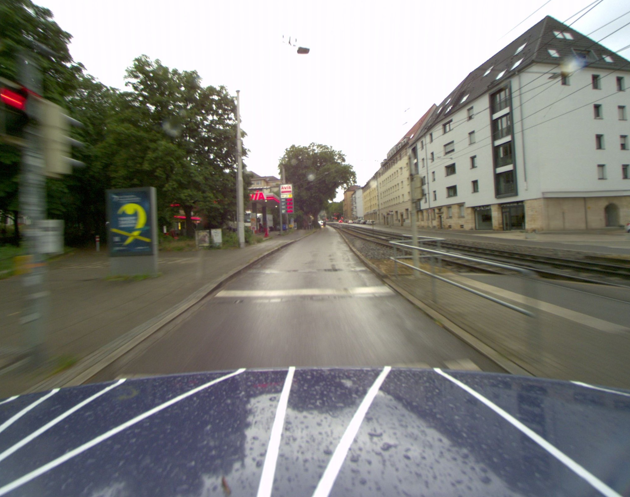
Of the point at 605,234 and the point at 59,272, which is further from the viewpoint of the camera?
the point at 605,234

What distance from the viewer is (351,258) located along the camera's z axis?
13427mm

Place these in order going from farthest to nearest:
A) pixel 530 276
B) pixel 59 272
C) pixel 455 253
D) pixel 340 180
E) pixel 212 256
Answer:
pixel 340 180
pixel 455 253
pixel 212 256
pixel 59 272
pixel 530 276

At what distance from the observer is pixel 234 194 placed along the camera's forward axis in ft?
68.4

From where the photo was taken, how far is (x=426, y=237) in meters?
29.4

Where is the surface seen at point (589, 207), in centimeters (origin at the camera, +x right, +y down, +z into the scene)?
(3162, -497, 3541)

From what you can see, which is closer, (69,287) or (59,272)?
(69,287)

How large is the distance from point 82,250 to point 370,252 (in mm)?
19110

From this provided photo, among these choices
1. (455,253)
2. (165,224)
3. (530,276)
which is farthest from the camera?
(165,224)

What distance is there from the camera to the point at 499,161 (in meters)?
32.8

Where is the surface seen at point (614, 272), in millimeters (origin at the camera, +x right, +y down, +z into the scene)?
(9225, 679, 9716)

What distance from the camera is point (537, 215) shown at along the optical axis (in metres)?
29.1

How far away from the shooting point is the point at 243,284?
787cm

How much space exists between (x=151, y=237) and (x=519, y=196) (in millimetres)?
34742

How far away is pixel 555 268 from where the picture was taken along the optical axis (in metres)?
10.0

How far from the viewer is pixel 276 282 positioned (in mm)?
8161

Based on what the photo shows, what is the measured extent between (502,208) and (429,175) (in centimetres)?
1575

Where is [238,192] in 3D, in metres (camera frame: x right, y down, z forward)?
(-6.03, -4.35, 21.19)

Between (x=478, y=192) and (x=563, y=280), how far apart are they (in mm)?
31504

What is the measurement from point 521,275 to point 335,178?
55557 mm

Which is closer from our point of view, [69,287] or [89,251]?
[69,287]

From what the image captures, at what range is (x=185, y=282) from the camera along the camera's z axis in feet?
25.0

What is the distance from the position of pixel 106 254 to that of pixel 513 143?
3726cm
